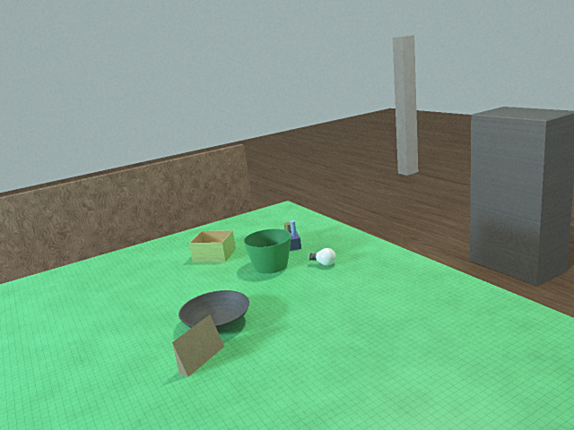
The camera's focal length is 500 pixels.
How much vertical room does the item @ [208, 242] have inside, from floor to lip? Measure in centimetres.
4.7 cm.
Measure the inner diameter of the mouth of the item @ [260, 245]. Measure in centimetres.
9.9 cm.
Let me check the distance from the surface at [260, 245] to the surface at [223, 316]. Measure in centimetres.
25.0 cm.
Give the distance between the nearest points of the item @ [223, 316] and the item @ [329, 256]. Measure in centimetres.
19.8 cm.
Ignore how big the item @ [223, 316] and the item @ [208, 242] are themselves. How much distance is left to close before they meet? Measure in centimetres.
19.7 cm.
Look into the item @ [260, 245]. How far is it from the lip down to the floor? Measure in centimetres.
6.0 cm.
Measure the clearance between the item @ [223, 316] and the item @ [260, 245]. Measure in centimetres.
12.2 cm.
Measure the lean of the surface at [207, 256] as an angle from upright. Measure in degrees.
0°.
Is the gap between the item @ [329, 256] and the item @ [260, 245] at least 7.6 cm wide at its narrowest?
No.
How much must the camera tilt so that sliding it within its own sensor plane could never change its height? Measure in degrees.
71°.
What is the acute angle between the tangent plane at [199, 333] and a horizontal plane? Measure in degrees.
71°.
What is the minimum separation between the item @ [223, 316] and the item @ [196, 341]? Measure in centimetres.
0.5 cm.
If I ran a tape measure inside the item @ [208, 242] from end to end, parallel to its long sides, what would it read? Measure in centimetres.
7.8 cm.
